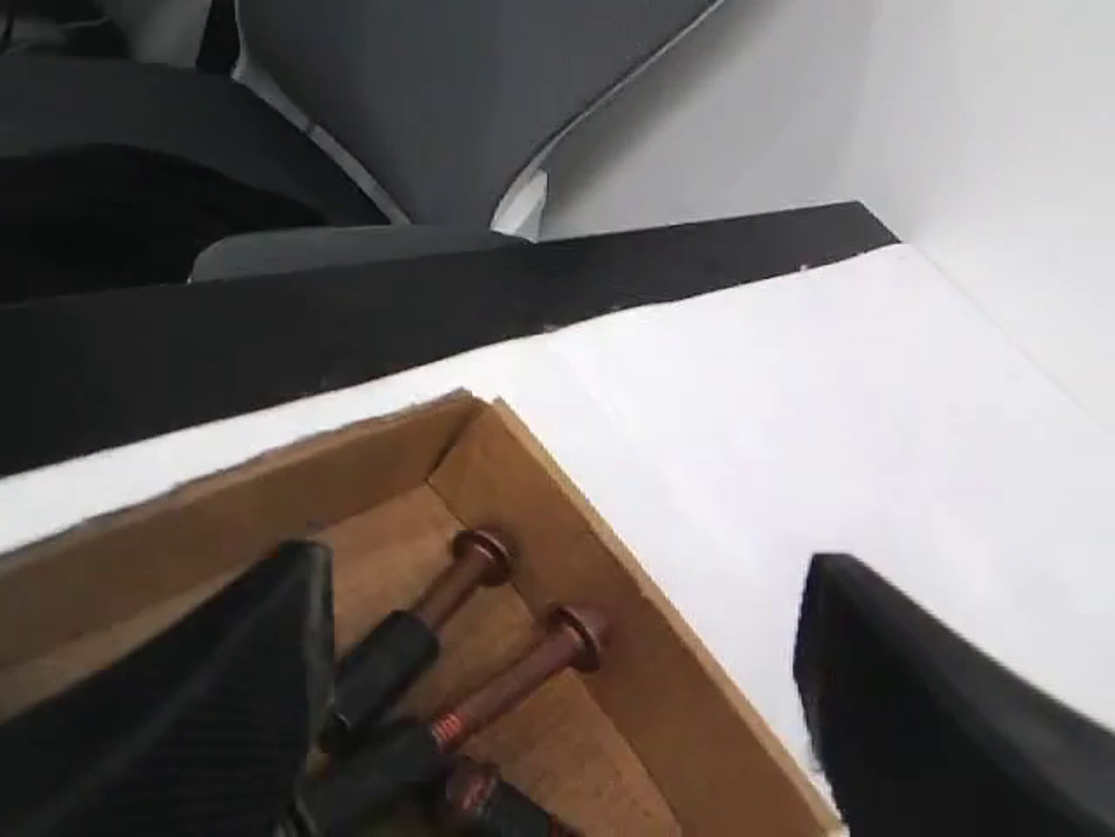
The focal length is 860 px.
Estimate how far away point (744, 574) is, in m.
0.322
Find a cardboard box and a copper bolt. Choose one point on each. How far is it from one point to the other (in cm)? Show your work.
Cardboard box: at (648, 745), depth ≈ 24.1 cm
Copper bolt: at (579, 632), depth ≈ 24.2 cm
Difference in the image plane ≈ 3.6 cm
Depth difference = 24.2 - 24.1 = 0.1 cm
Straight-line distance = √(difference in the image plane² + depth difference²) = √(3.6² + 0.1²) = 3.6 cm
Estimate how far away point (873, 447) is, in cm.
42.3
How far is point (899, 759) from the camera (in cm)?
9.0
